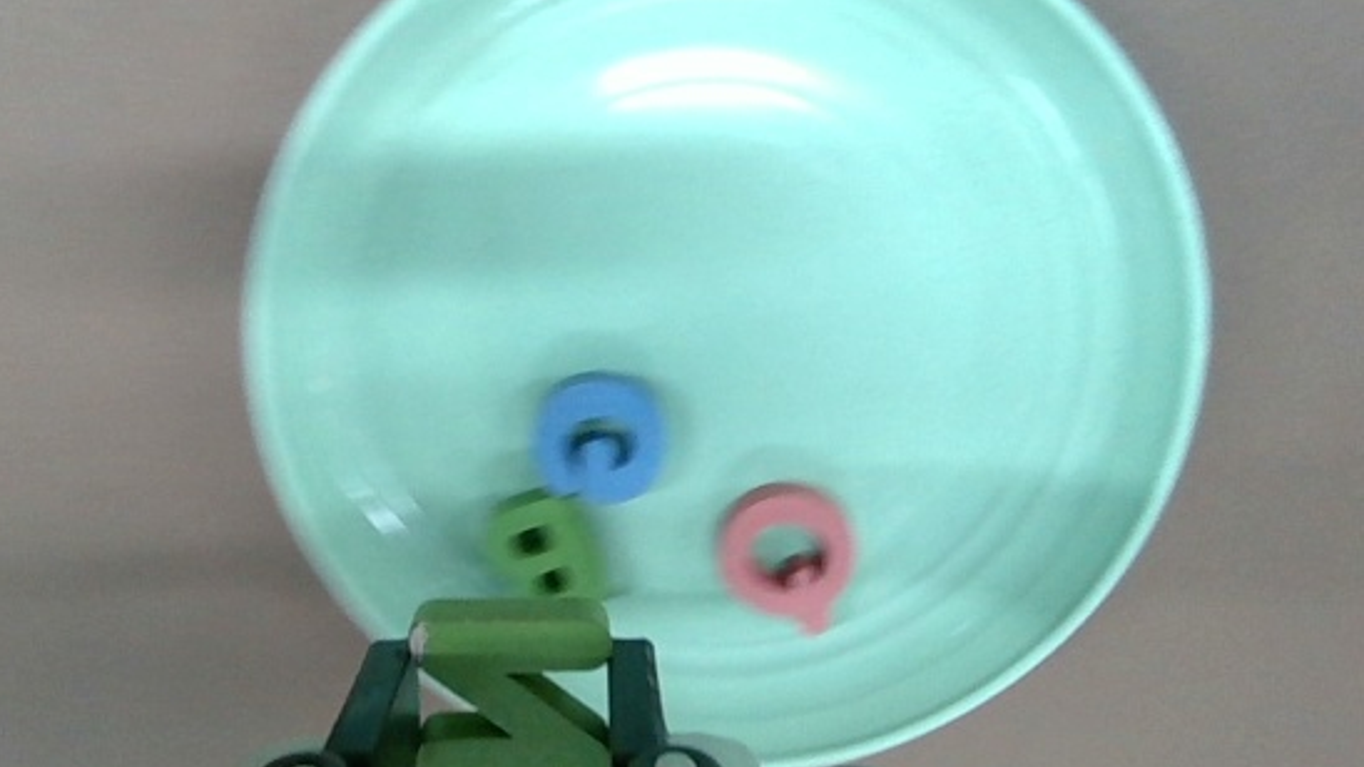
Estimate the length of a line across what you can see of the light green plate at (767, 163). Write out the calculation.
Real size ≈ 20.0 cm
Edge pixels: (285, 144), (1183, 455)
Apparent size = sqrt((1183 - 285)^2 + (455 - 144)^2) = 950 px
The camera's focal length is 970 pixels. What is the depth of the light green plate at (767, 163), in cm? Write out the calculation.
Depth = focal length * real size / apparent size = 970 * 20.0 / 950 = 20.4 cm
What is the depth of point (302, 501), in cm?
22.1
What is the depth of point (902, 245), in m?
0.213
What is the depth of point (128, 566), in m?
0.255
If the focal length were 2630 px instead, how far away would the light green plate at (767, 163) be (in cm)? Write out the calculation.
Depth = focal length * real size / apparent size = 2630 * 20.0 / 950 = 55.4 cm
